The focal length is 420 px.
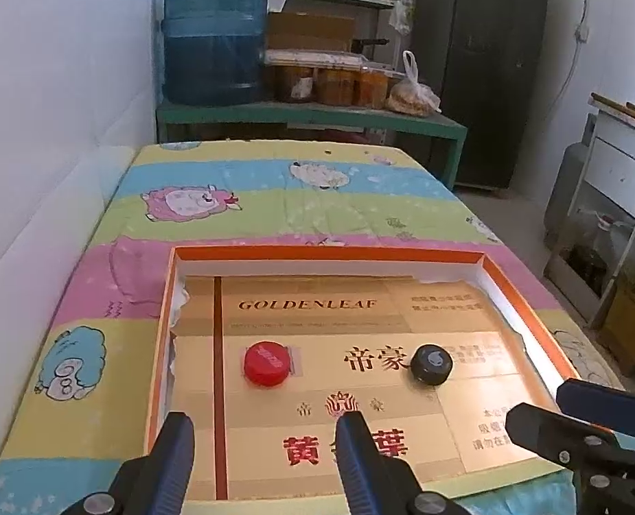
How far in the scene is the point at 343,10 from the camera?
2.00 metres

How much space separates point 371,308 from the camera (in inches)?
13.71

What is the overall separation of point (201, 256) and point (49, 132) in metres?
0.18

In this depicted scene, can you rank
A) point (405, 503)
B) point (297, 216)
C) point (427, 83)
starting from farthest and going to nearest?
point (427, 83), point (297, 216), point (405, 503)

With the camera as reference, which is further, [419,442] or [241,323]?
[241,323]

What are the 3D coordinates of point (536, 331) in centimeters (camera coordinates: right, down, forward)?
(18.8, 5.7, 32.2)

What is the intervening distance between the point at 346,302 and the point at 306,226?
0.14 metres

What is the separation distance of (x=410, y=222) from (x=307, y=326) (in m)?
0.26

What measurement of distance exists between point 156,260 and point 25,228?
5.31 inches

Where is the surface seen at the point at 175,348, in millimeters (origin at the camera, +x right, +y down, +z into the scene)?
(-97, 61, 273)

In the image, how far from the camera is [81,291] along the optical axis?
0.33 m

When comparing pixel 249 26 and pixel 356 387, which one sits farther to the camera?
pixel 249 26

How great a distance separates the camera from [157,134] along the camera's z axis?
931 mm

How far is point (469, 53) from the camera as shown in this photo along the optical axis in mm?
1814

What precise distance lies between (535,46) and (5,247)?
7.850 feet

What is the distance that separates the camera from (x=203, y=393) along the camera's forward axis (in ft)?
0.81

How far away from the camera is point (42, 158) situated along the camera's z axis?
297 mm

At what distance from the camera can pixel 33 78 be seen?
0.27 m

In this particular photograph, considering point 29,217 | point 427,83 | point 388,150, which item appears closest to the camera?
point 29,217

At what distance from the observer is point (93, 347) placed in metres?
0.27

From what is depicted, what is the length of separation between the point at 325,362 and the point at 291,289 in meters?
0.09

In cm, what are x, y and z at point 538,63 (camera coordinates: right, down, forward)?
(127.5, -113.5, 198.9)

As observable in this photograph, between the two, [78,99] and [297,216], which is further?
[297,216]
